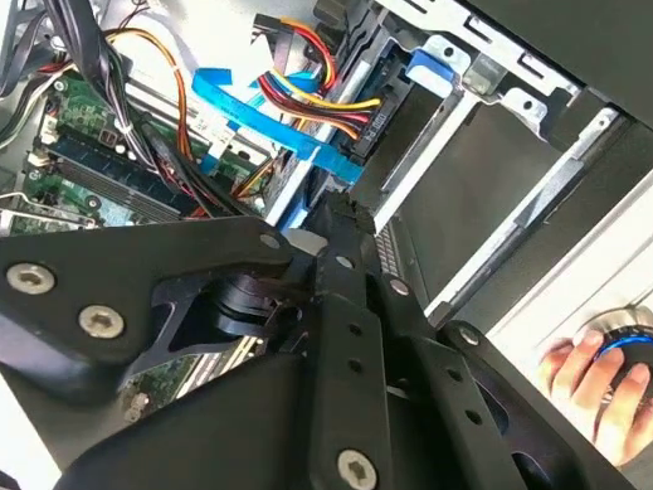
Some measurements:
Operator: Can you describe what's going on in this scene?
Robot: A black robotic gripper reaches into what looks like an open computer case, with a green circuit board, bundles of colored wires and a flat blue cable inside. Metal rails and an empty bay sit beside the gripper's tip. On the right, a person's fingers rest on a round dark knob with a glowing blue ring.
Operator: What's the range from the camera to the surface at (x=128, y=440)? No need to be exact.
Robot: 0.06 m.
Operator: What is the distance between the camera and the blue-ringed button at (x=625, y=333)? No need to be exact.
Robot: 0.42 m.
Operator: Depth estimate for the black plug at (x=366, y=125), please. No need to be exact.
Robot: 0.19 m.
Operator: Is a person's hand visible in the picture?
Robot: Yes, at the right edge.
